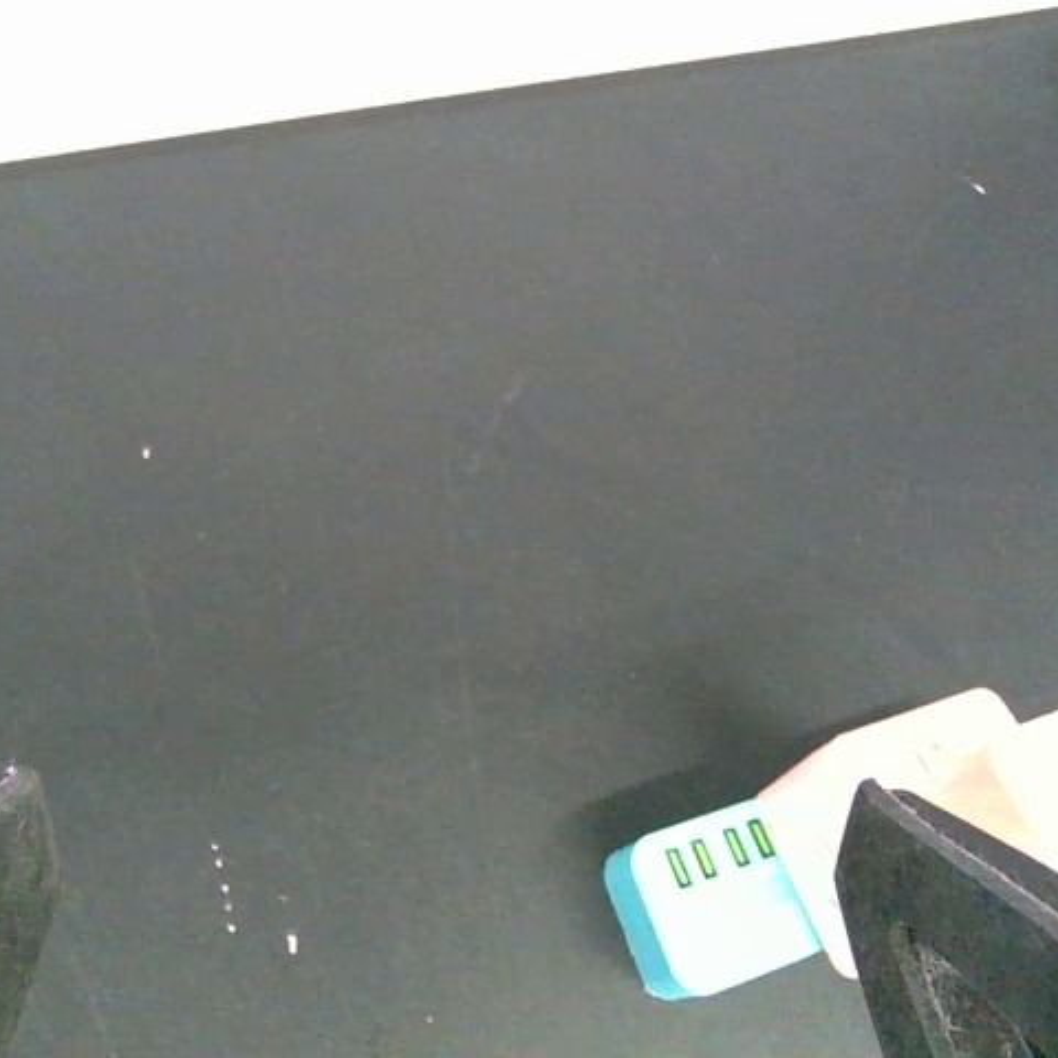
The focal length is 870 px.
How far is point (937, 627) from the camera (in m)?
0.370
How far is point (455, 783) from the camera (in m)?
0.314
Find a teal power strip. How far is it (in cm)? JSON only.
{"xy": [708, 909], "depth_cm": 27.4}
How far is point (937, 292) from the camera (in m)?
0.477
